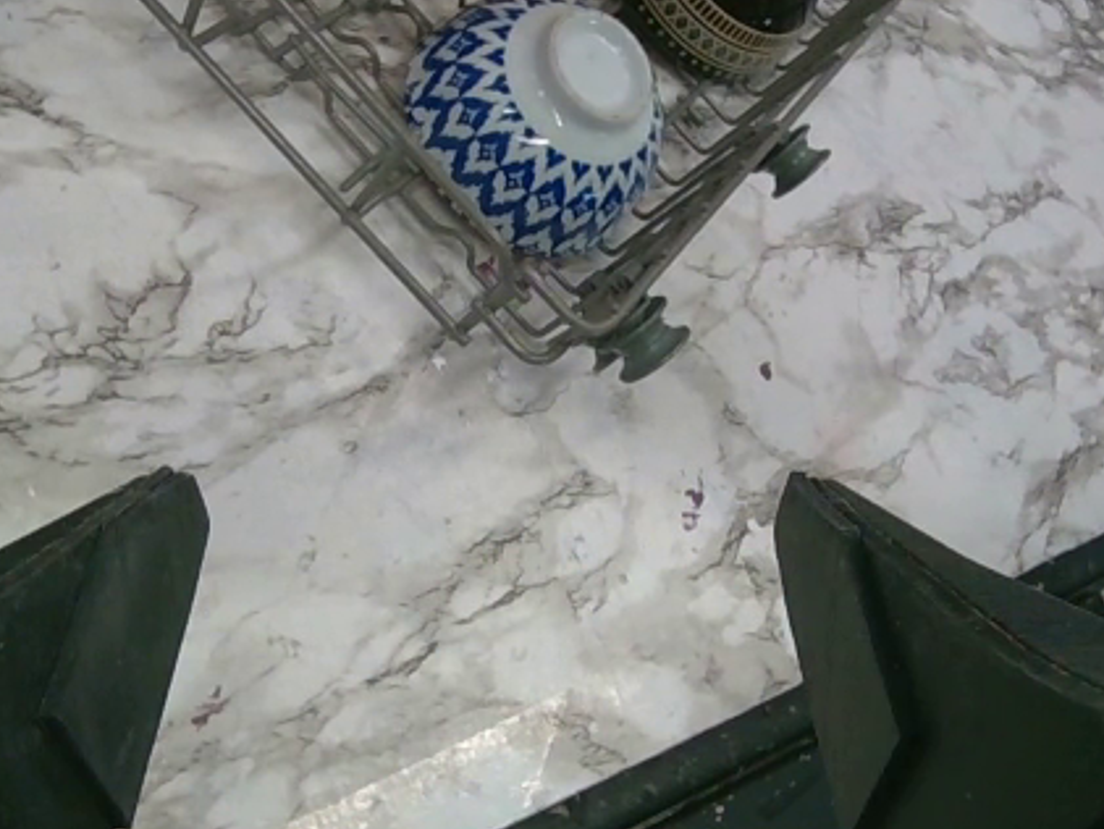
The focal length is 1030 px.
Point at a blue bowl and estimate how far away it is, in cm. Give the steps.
Pixel: (533, 98)
Edge pixels: (462, 13), (628, 209)
Span in pixels = sqrt((628 - 462)^2 + (209 - 13)^2) = 257 px
Physical span ≈ 10.2 cm
Depth = focal length * physical span / span in pixels = 1030 * 10.2 / 257 = 40.9 cm
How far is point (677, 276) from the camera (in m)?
0.486
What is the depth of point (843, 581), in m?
0.125
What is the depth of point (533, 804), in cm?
38.5
